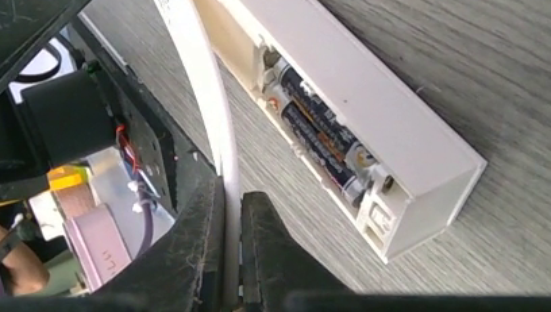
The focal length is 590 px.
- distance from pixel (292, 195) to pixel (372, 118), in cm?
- 10.2 cm.
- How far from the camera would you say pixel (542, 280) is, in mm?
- 133 mm.
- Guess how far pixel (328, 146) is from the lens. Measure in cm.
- 14.4 cm.
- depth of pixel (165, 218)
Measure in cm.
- 45.9 cm.
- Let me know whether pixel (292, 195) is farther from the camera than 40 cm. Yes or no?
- No.
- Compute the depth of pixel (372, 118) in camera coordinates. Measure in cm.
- 13.6 cm.
